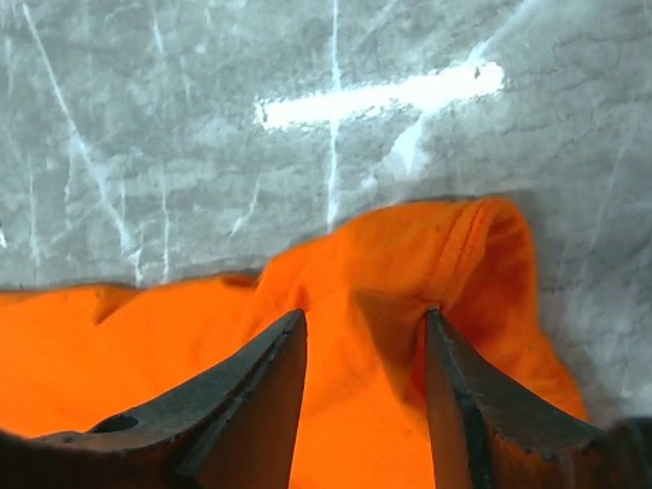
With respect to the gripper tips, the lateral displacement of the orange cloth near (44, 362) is 6.6 inches to the left.
